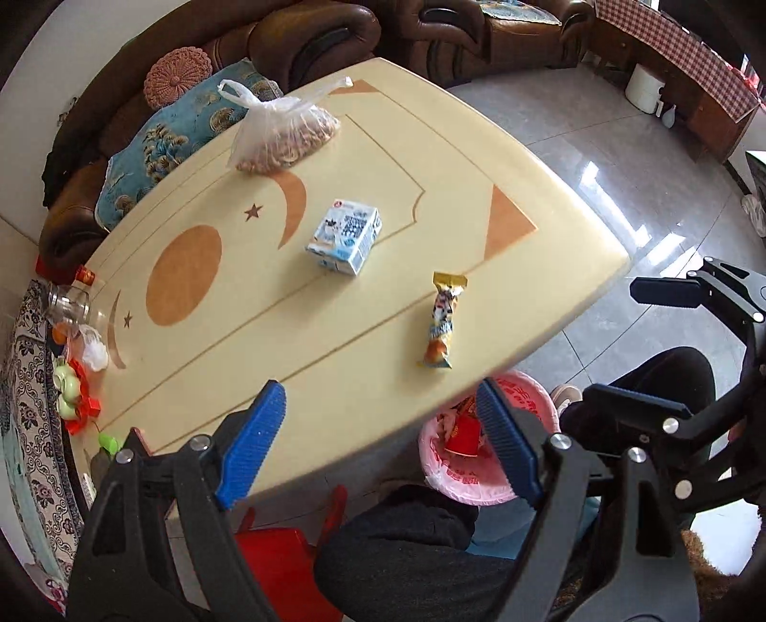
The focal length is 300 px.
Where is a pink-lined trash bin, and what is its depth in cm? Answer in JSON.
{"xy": [477, 480], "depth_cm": 50.0}
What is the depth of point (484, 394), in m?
0.11
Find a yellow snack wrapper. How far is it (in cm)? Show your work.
Position in the image: (450, 286)
Edges: (439, 367), (451, 274)
Size in pixels = sqrt((451 - 439)^2 + (367 - 274)^2) = 94 px
True size ≈ 10.6 cm
Distance = focal length * true size / size in pixels = 300 * 10.6 / 94 = 33.8 cm
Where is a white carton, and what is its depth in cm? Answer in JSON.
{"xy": [344, 238], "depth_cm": 34.8}
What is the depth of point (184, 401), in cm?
36.0
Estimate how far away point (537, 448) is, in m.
0.07
